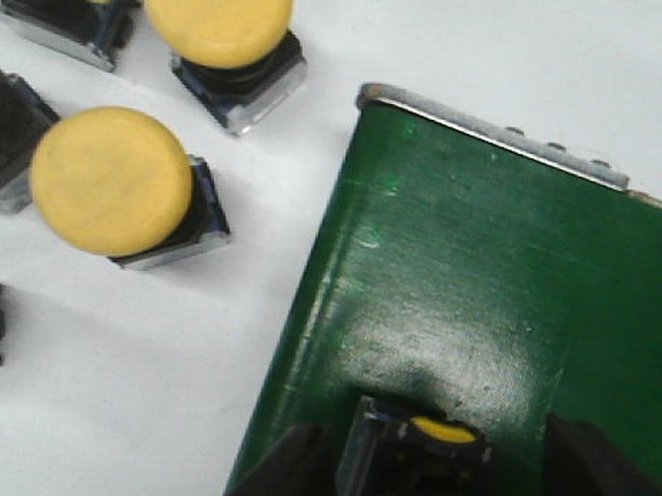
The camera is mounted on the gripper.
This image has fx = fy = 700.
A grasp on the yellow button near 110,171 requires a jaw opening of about 3.8cm.
